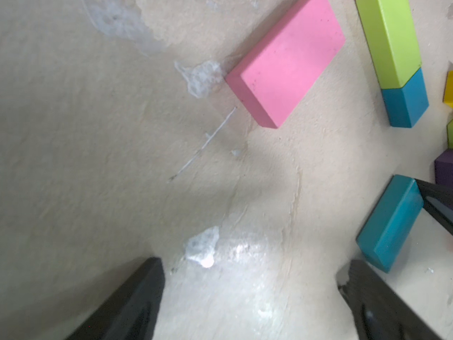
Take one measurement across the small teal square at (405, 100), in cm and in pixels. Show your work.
True size ≈ 3.1 cm
Opposite edges: (385, 106), (426, 95)
Size in pixels = sqrt((426 - 385)^2 + (106 - 95)^2) = 42 px
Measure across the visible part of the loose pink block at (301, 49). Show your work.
True size ≈ 5.8 cm
Opposite edges: (246, 108), (334, 15)
Size in pixels = sqrt((334 - 246)^2 + (108 - 15)^2) = 128 px
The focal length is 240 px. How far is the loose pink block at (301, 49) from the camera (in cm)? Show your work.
Depth = focal length * true size / size in pixels = 240 * 5.8 / 128 = 10.9 cm
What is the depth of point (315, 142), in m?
0.132
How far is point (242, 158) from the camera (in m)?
0.109
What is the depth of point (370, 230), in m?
0.159
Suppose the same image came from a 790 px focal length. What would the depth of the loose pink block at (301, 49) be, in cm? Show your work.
Depth = focal length * true size / size in pixels = 790 * 5.8 / 128 = 35.8 cm
